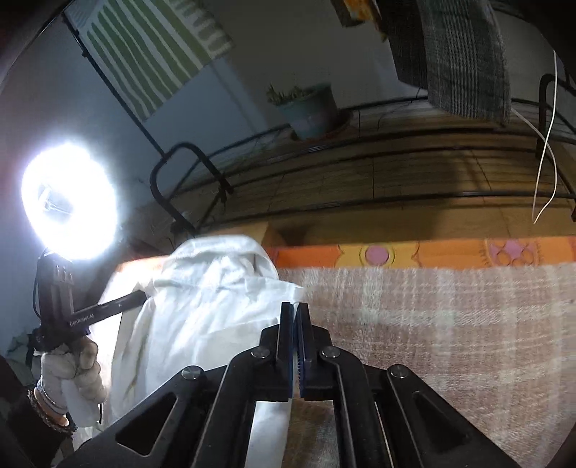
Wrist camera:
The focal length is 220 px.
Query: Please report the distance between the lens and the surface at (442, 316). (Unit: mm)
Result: 90 mm from the camera.
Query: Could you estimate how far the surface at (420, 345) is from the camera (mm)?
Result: I'd say 88 mm.
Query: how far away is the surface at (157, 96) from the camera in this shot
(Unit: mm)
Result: 414 mm or so.
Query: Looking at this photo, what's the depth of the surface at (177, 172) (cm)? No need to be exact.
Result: The camera is 79 cm from the surface at (177, 172).
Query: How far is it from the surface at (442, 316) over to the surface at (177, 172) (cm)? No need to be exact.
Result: Best guess: 95 cm.
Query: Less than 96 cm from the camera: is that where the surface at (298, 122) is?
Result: yes
